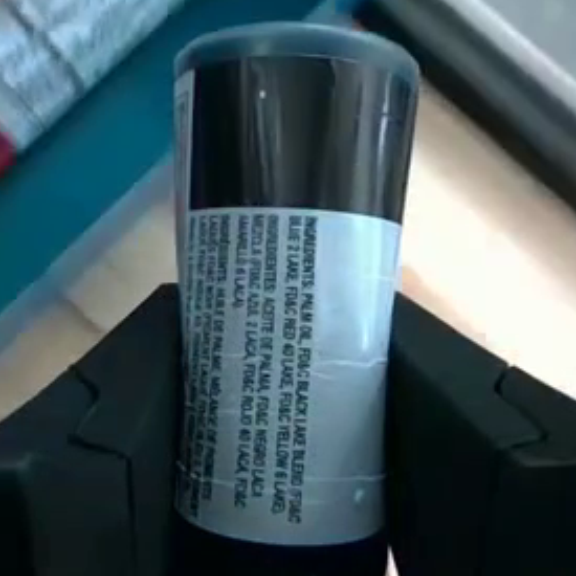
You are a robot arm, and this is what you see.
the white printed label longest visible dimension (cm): 4
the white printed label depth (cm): 8
